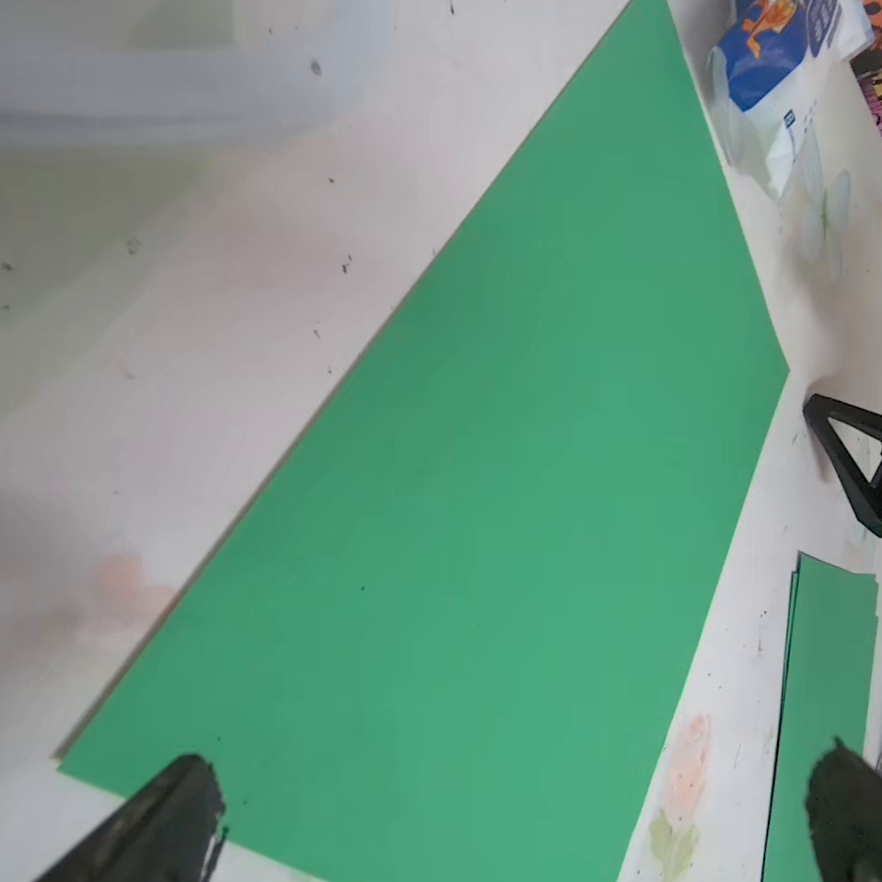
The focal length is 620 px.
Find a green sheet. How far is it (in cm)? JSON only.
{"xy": [422, 653], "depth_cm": 16.6}
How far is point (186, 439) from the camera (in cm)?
12.1
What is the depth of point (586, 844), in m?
0.224
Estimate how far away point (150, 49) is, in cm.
11.5
